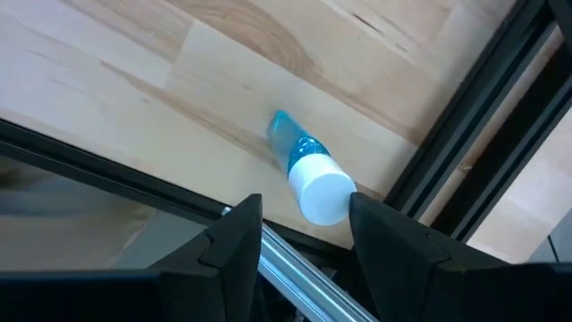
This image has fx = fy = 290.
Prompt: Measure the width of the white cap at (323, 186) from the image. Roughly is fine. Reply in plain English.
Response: About 28 millimetres, judging by the image.

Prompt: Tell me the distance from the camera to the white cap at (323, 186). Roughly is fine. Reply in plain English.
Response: Roughly 104 millimetres from the viewpoint.

